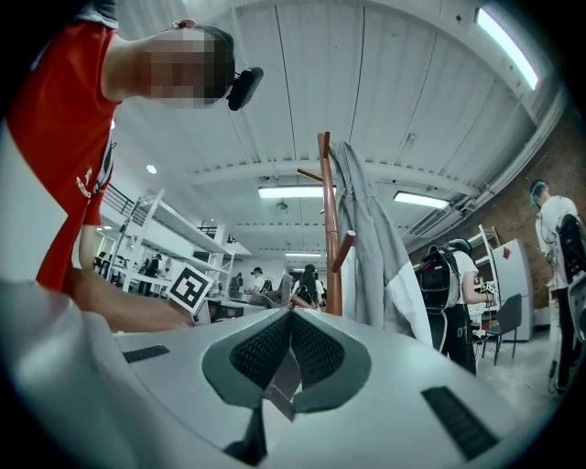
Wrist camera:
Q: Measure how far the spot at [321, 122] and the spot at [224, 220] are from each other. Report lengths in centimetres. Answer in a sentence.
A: I'd say 289 centimeters.
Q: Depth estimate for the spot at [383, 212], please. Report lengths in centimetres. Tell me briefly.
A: Depth: 29 centimeters.
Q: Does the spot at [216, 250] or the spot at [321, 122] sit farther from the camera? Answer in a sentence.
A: The more distant is the spot at [216, 250].
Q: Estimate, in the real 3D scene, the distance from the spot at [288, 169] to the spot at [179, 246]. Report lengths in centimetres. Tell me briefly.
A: Looks like 397 centimeters.
